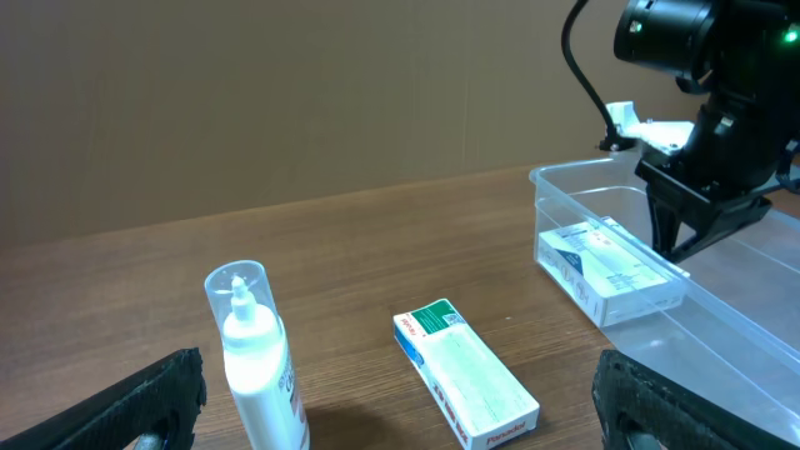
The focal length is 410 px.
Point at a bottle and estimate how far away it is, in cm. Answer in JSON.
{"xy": [259, 370], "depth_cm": 19.7}
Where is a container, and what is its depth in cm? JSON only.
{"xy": [718, 343], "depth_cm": 23.0}
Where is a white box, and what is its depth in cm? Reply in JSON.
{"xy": [601, 269], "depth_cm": 33.7}
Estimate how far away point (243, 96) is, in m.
0.532
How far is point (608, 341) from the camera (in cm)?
33.4
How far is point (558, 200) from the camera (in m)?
0.355
